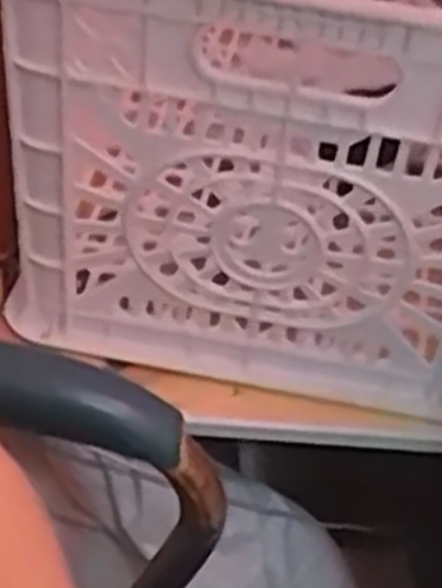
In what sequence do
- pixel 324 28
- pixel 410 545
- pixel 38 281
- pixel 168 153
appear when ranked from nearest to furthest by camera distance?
pixel 324 28 < pixel 168 153 < pixel 38 281 < pixel 410 545

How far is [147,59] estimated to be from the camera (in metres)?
0.517

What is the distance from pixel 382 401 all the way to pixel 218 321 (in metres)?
0.122

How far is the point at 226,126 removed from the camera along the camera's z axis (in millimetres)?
527

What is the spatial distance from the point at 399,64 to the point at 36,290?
0.281 m

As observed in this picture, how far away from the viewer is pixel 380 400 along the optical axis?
657 mm

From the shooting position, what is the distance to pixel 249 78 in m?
0.511

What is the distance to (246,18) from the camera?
1.617ft

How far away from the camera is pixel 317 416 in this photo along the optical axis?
65.9cm

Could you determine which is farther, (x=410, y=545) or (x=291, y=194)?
(x=410, y=545)

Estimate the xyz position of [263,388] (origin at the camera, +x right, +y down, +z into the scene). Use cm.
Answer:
(2.8, 6.4, 66.0)

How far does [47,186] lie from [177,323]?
0.443ft

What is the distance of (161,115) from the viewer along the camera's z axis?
52.3cm

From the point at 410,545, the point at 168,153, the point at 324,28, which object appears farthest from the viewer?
the point at 410,545

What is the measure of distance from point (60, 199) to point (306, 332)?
18.4cm

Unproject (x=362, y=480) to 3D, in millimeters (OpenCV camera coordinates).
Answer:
(147, 194, 1019)

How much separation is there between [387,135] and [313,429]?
21.9 centimetres

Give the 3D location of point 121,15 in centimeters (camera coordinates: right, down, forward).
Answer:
(-5.0, -13.9, 50.9)

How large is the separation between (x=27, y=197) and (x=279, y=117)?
166 millimetres

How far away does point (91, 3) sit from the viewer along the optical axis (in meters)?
0.514

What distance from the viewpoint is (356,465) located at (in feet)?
3.338

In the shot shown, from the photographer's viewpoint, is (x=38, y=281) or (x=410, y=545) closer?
(x=38, y=281)

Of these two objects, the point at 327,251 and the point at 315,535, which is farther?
the point at 315,535
